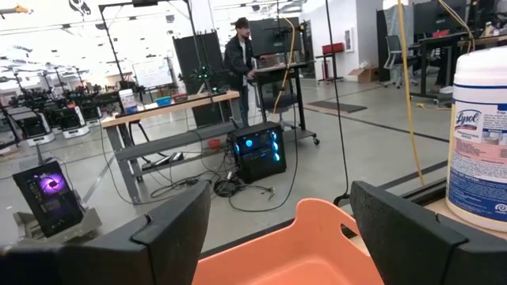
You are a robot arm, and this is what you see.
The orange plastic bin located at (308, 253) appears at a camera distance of 32 cm.
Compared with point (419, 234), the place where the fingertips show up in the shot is higher.
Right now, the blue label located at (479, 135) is 26 cm from the gripper tips.
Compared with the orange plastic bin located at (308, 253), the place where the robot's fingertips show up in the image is higher.
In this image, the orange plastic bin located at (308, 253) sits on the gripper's right.
